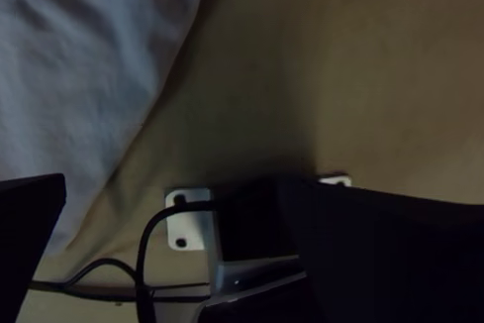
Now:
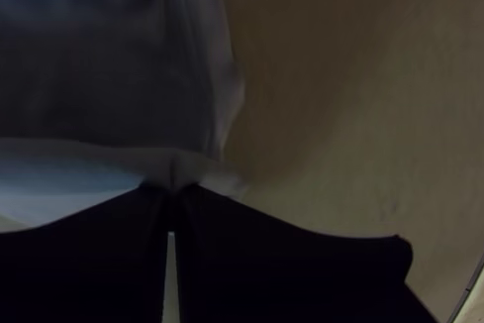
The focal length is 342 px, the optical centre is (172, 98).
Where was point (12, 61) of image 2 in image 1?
out of view
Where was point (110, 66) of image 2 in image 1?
out of view
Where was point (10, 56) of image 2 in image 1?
out of view
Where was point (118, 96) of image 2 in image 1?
out of view
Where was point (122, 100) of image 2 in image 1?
out of view
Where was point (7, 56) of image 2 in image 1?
out of view
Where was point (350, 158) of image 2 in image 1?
out of view
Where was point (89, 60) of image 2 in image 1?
out of view
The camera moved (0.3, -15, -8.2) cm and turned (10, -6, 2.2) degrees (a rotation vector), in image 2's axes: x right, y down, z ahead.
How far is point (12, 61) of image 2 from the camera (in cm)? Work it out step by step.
Match in image 1: out of view, so can't triangulate
Depth ≈ 17.8 cm
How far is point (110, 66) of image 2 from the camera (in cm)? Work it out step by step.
Match in image 1: out of view, so can't triangulate
Depth ≈ 17.5 cm
